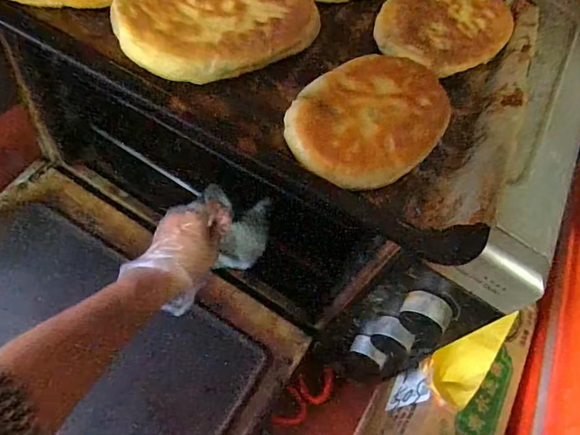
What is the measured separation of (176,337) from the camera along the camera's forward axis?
568mm

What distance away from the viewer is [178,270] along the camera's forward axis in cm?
46.3

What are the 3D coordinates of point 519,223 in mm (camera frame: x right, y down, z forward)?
(163, 5, 308)

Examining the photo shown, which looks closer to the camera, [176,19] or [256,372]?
[176,19]

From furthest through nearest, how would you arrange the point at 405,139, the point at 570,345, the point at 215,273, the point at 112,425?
1. the point at 215,273
2. the point at 112,425
3. the point at 570,345
4. the point at 405,139

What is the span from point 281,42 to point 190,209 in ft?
0.834

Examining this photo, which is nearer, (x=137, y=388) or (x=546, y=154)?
(x=546, y=154)

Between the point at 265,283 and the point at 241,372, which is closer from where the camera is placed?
the point at 241,372

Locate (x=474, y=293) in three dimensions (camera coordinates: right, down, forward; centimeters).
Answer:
(13.7, 5.6, 32.5)

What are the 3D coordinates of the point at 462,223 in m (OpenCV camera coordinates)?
(0.104, 0.004, 0.264)

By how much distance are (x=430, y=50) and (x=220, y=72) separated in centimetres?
17.1

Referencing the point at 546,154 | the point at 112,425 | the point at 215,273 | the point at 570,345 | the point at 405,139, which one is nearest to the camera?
the point at 405,139

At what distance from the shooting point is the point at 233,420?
0.530 metres

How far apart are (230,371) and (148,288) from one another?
0.178 meters

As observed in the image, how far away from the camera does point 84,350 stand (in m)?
0.378

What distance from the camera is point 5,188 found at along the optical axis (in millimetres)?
599

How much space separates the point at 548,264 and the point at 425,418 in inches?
7.80

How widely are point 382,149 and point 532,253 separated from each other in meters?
0.128

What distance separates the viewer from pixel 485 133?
310 mm

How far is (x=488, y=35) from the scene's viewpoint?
0.374 metres

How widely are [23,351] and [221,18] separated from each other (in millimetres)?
276

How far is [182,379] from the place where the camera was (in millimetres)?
551

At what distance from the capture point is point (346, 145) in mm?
275
